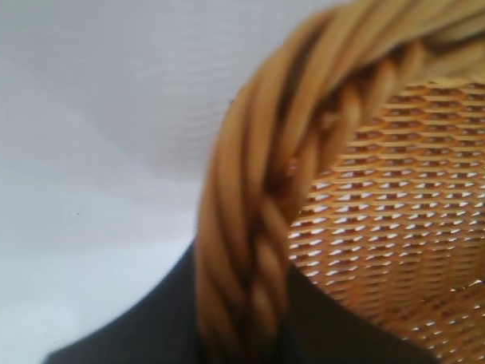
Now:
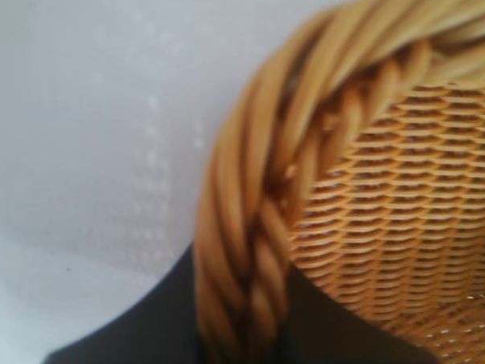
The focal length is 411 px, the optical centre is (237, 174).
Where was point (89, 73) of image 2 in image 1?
[128, 58]
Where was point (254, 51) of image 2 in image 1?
[246, 64]
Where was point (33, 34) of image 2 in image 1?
[95, 24]
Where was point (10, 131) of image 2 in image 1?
[62, 89]
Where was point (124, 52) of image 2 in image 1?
[155, 48]
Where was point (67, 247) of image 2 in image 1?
[82, 188]
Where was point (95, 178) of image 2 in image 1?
[115, 137]
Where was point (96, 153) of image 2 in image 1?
[120, 118]
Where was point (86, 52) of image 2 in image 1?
[129, 43]
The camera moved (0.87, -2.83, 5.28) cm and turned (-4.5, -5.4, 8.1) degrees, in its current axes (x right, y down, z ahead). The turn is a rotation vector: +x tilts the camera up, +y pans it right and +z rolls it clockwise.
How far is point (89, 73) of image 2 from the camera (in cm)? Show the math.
In image 1: (128, 58)
Lens distortion: small
Corrected for the turn = (128, 58) rotated by (4.5, 5.4, -8.1) degrees = (149, 39)
Disparity in x = 149 - 89 = 60 px
Pixels from centre = 149 - 237 = -88 px
Depth = (focal length * move right - pixels from centre * move ahead) / disparity = (411 * 0.87 - (-88) * 5.28) / 60 = (357.57 - (-464.64)) / 60 = 822.21 / 60 = 13.7 cm
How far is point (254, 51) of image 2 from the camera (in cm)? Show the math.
In image 1: (246, 64)
Lens distortion: small
Corrected for the turn = (246, 64) rotated by (4.5, 5.4, -8.1) degrees = (267, 25)
Disparity in y = 25 - 51 = -26 px
Pixels from centre = 25 - 174 = -149 px
Depth = (focal length * move down - pixels from centre * move ahead) / disparity = (411 * (-2.83) - (-149) * 5.28) / (-26) = (-1163.13 - (-786.72)) / (-26) = -376.41 / (-26) = 14.5 cm
